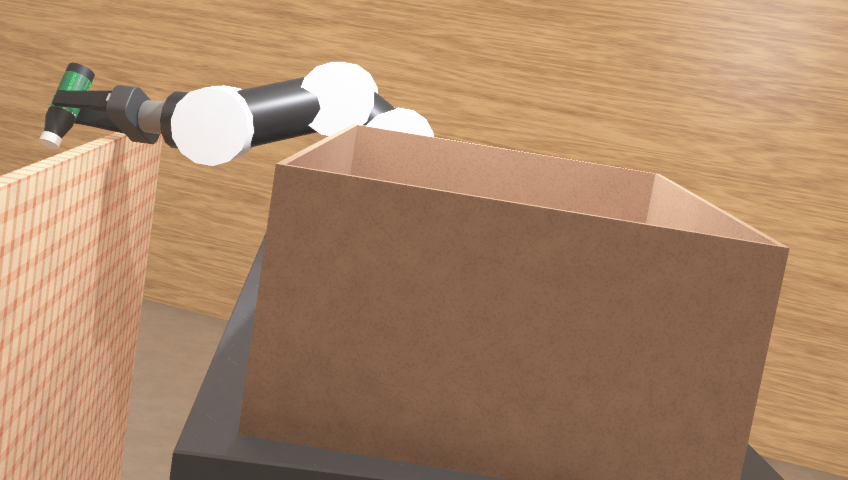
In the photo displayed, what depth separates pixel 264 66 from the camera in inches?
170.85

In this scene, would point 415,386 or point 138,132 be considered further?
point 138,132

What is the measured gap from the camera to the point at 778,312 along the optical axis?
3.798m

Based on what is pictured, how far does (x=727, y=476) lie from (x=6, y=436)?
2.646ft

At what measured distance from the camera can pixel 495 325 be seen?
0.894m

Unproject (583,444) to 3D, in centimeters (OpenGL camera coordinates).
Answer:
(12.6, -16.2, -90.6)

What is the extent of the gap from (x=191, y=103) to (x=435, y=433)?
809 millimetres

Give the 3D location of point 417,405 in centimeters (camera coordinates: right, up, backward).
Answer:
(-0.5, -13.1, -90.6)

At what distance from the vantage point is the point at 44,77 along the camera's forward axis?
4675 mm

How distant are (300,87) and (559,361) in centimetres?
85.9

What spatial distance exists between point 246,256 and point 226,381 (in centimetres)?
343.6

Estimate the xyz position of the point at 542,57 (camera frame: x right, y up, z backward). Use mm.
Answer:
(413, 636, -3981)

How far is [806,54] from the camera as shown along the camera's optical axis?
3.692m

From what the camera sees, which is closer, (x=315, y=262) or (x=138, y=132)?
(x=315, y=262)

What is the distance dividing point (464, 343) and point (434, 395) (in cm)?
4.9

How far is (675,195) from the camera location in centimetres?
131.1

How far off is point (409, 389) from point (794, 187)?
310.6cm

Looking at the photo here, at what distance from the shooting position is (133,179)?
1883mm

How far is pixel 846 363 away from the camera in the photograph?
147.33 inches

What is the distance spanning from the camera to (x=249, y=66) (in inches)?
171.68
